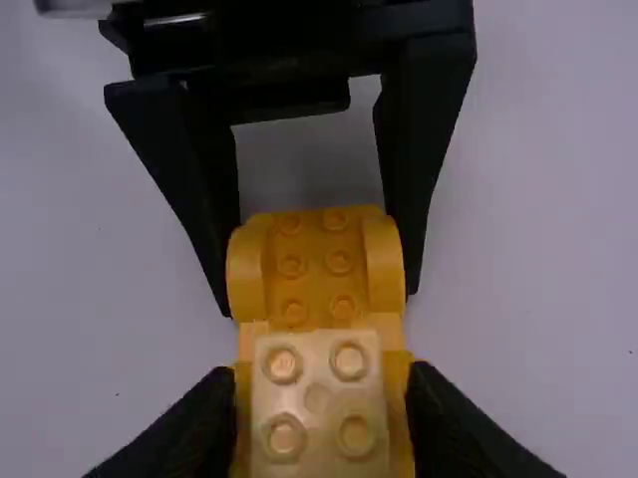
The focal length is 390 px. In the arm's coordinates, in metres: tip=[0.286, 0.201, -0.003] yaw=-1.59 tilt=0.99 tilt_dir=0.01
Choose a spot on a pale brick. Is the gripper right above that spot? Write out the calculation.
Pale brick: at (317, 399)
Going straight down, the gripper lands at: (323, 388)
Offset right in the picture ≈ -0.002 m
Offset up in the picture ≈ -0.003 m
Picture right, in the arm's axes = (cos(yaw), sin(yaw)) = (cos(-1.59), sin(-1.59)) = (-0.019, -1.000)
Picture up, in the arm's axes = (-sin(yaw), cos(yaw)) = (1.000, -0.019)
Move = offset right × picture right + offset up × picture up = -0.002 × (-0.019, -1.000) + (-0.003) × (1.000, -0.019) = (-0.003, 0.002) m
Target = tip + move = (0.286, 0.201) + (-0.003, 0.002) = (0.283, 0.203) m
Length of the move = √((-0.003)² + 0.002²) = 0.004 m
Lined up (within 0.02 m)? 0.004 < 0.02, so yes
